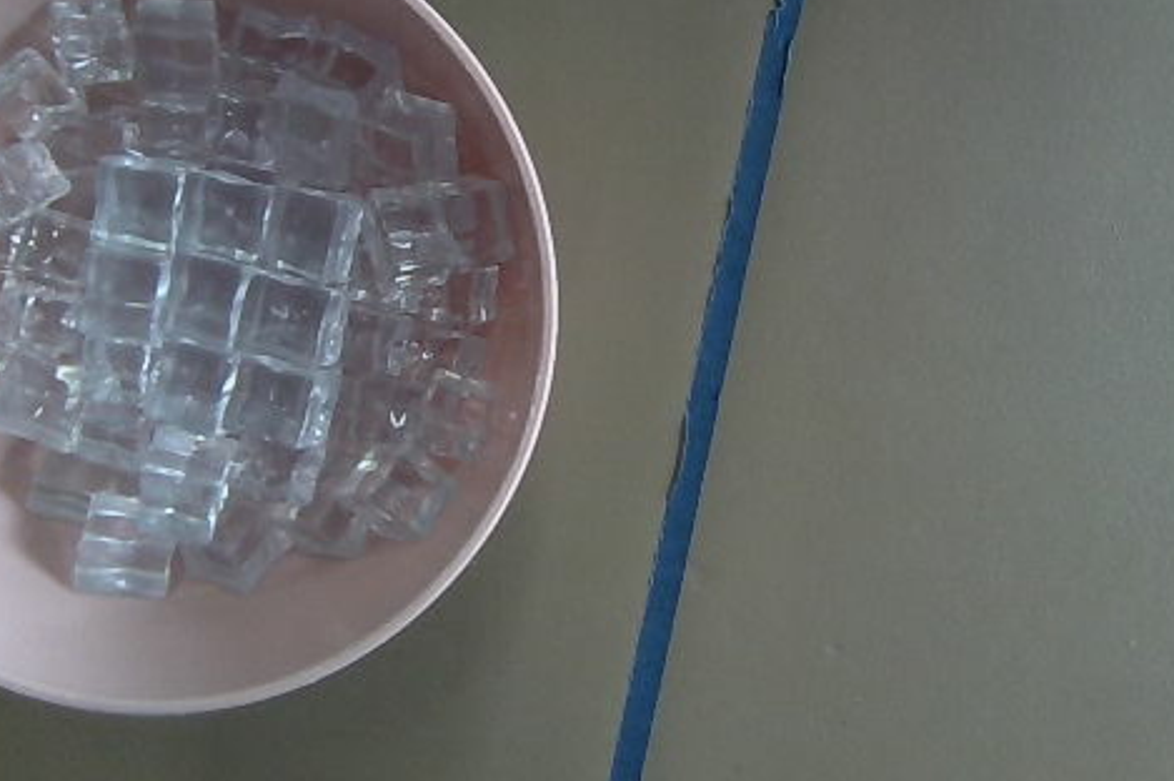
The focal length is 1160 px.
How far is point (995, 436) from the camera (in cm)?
37.4
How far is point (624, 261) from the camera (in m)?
0.38
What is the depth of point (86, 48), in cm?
32.5
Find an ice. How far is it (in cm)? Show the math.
Location: (26, 91)
Endpoints: (4, 119), (56, 72)
Apparent span = √((56 − 4)² + (119 − 72)²) = 70 px
Physical span ≈ 2.0 cm
Depth = focal length × physical span ÷ apparent span = 1160 × 2.0 ÷ 70 = 33.1 cm
